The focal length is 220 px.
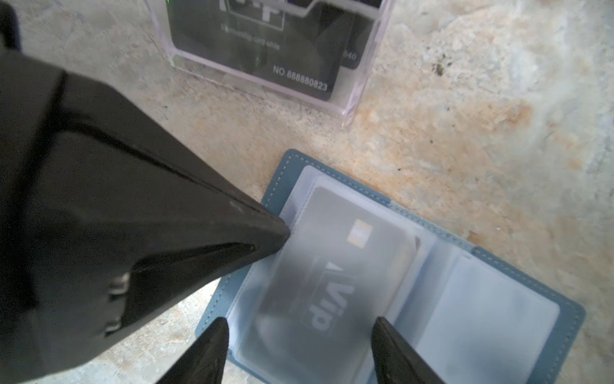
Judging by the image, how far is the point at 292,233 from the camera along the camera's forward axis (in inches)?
4.11

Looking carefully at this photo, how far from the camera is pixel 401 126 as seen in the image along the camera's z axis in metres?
0.11

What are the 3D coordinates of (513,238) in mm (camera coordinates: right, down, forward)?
(109, 14, 108)

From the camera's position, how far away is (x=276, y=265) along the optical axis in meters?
0.10

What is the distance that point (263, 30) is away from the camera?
95 mm

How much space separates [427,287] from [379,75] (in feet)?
0.34

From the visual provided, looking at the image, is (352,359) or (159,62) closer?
(352,359)

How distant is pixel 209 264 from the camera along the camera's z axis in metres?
0.08

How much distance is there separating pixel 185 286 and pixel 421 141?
12.4 cm

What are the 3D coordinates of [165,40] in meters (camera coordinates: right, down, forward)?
(-0.067, -0.080, 0.111)

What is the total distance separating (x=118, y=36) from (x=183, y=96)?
5.2 centimetres

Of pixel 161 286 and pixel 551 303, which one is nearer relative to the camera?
pixel 161 286

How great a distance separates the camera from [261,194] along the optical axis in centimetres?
11.5

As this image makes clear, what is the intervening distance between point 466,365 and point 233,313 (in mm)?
111

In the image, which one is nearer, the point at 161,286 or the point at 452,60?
the point at 161,286

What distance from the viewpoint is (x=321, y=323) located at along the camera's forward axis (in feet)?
0.33

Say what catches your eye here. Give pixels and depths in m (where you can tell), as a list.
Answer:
- dark numbered card (299,60): 0.098 m
- slate-blue card holder (568,317)
- clear acrylic stand (357,96)
- dark grey card (335,266): 0.102 m

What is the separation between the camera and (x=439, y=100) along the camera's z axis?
112 mm
